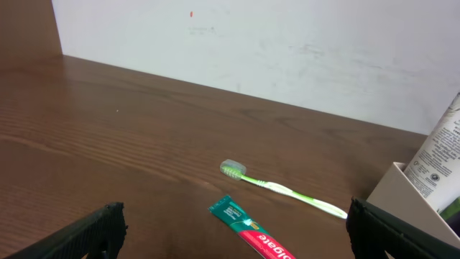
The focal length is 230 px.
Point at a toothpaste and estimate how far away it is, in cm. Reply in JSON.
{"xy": [226, 208], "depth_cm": 29.1}
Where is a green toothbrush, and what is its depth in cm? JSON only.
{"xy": [232, 168], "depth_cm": 35.4}
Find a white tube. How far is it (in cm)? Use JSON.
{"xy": [432, 171], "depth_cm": 24.3}
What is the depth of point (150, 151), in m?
0.372
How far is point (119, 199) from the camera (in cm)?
28.6
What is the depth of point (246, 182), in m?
0.349
